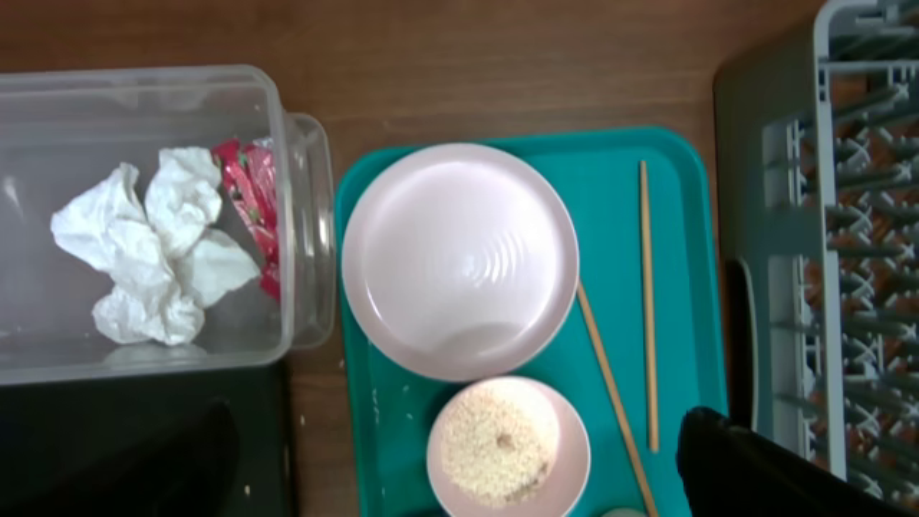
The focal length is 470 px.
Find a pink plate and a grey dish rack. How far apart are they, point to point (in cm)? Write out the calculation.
Pink plate: pixel (461, 243), depth: about 38.4 cm
Grey dish rack: pixel (819, 92), depth: about 29.5 cm
Gap across the image: about 24.7 cm
Depth gap = 38.4 - 29.5 = 8.9 cm
Distance = sqrt(gap across the image^2 + depth gap^2) = sqrt(24.7^2 + 8.9^2) = 26.3 cm
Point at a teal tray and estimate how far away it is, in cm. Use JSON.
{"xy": [585, 162], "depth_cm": 39.1}
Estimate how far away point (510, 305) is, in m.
0.384
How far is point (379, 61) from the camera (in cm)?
39.1
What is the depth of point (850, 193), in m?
0.381
